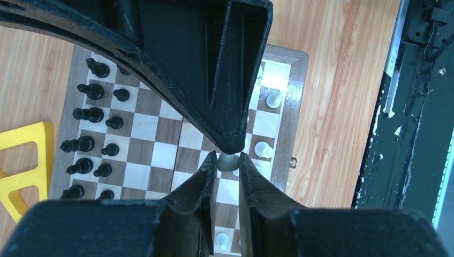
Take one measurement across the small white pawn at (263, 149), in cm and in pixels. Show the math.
True size: about 2.5 cm
Edges: (254, 147), (273, 151)
Apparent size = sqrt((273 - 254)^2 + (151 - 147)^2) = 19 px
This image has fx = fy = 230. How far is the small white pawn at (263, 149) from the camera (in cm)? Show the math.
Distance from the camera = focal length * true size / apparent size = 230 * 2.5 / 19 = 30.3 cm
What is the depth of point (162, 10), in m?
0.09
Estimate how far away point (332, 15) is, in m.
0.32
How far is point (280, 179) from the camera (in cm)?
29.7
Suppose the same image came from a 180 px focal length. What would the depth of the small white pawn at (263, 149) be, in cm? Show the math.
Distance from the camera = focal length * true size / apparent size = 180 * 2.5 / 19 = 23.7 cm
